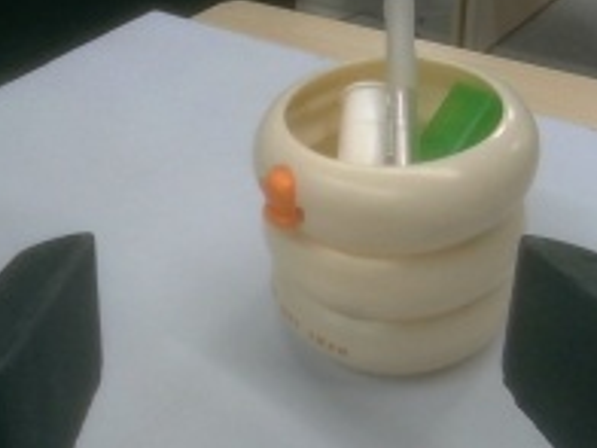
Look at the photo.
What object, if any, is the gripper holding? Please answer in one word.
Nothing
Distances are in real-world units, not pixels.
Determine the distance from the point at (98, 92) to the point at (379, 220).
~0.338 m.
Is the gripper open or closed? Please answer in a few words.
It is open.
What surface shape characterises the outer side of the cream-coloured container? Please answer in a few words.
Stacked, rounded horizontal ridges
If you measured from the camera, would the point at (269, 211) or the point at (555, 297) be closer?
The point at (555, 297).
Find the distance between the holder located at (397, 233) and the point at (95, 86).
~0.353 m.
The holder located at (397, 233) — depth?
~0.216 m.
